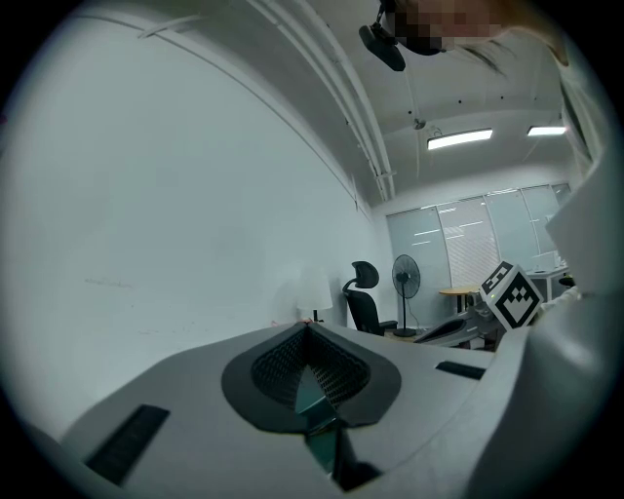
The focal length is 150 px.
What's the additional depth of the surface at 424,310 compared with the surface at 225,326 (m)?
Answer:
About 1.9m.
What's the additional depth of the surface at 413,245 compared with the surface at 276,322 (m)?
Answer:
About 2.1m.
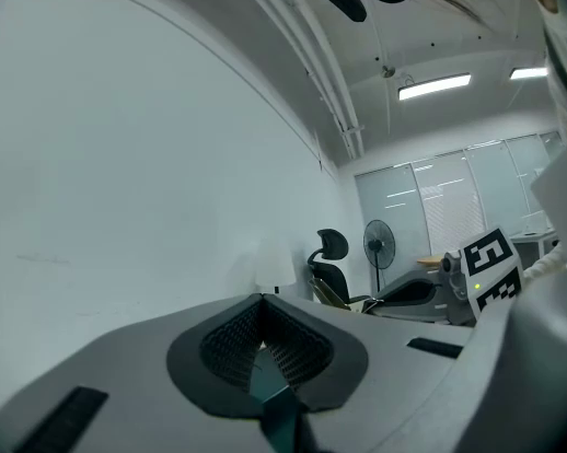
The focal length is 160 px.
What's the additional depth of the surface at 304,250 compared with the surface at 250,111 (m)?
Answer:
About 0.3m.
What's the additional depth of the surface at 372,216 compared with the surface at 307,269 (m)?
Answer:
About 1.7m.
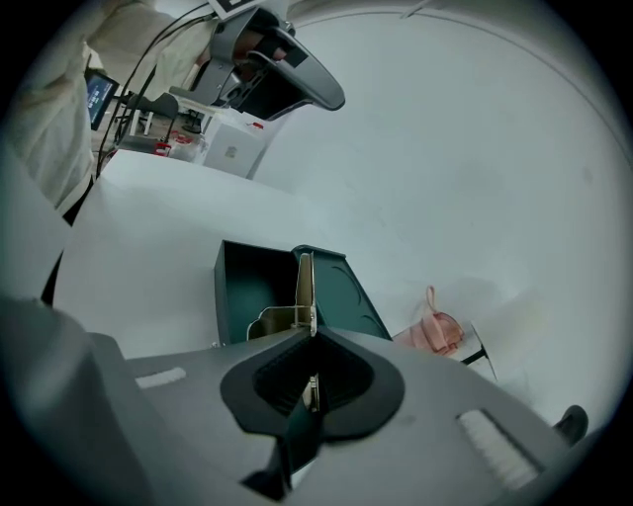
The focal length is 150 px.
What's the additional depth of the surface at 235,124 compared with the surface at 326,294 (m)?
Answer:
About 0.4m.
